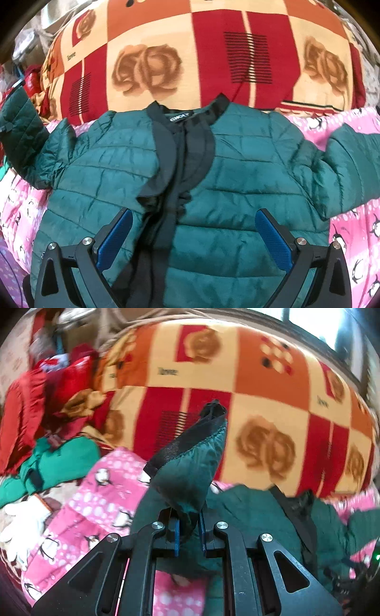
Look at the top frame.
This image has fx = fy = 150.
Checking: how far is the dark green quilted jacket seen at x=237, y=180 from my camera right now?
18.5 centimeters.
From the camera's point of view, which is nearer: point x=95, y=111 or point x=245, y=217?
Point x=245, y=217.
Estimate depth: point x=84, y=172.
19.8 centimeters.
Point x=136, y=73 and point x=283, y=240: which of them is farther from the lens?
Point x=136, y=73.
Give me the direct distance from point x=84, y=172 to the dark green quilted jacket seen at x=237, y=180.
24.1 centimeters.
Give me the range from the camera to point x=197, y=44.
25.1 centimeters.
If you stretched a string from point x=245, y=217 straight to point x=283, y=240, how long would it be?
8.7 centimeters.
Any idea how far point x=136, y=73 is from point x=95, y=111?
18.0 centimeters.
